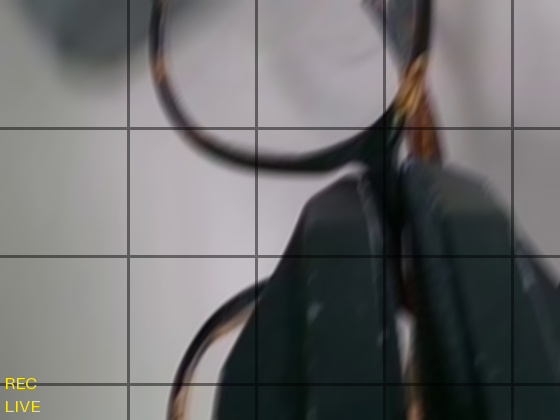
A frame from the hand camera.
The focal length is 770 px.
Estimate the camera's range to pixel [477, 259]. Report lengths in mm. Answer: 72
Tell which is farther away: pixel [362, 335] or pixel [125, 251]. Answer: pixel [125, 251]
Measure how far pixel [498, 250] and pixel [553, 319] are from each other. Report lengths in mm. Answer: 8
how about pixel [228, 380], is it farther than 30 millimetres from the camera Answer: yes
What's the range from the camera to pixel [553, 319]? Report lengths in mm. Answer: 68
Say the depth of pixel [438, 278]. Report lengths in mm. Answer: 72
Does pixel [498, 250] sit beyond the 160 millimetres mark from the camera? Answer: no
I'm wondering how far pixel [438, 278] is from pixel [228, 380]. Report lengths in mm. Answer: 21
